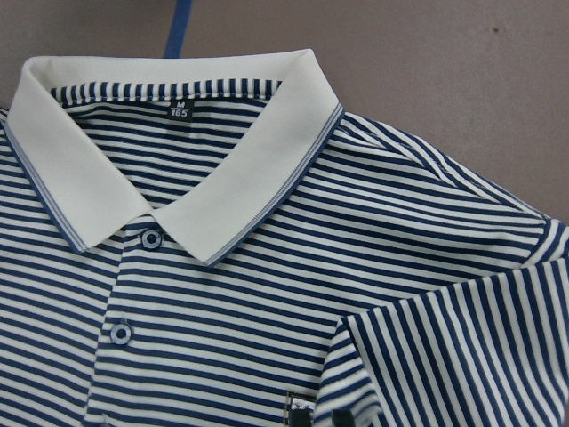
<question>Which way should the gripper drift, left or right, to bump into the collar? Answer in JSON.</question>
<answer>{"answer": "left"}</answer>
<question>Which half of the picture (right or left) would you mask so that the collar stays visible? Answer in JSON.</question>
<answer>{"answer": "right"}</answer>
